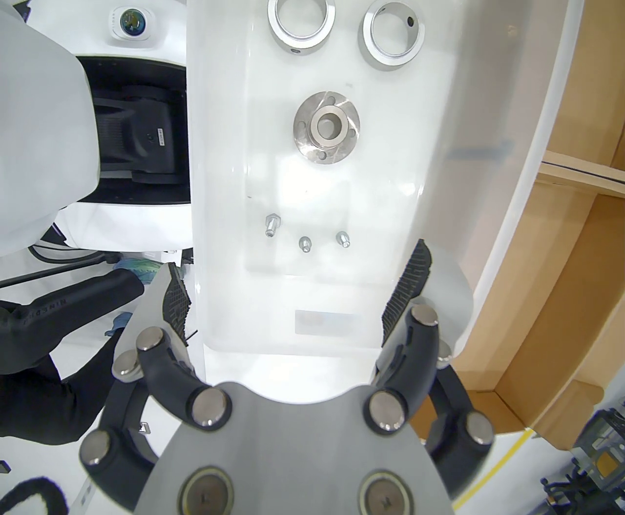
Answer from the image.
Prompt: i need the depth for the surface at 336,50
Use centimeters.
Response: About 18.0 cm from the camera.

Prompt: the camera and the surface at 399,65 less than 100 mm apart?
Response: No.

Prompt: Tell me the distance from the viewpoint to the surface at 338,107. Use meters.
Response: I'd say 0.176 m.

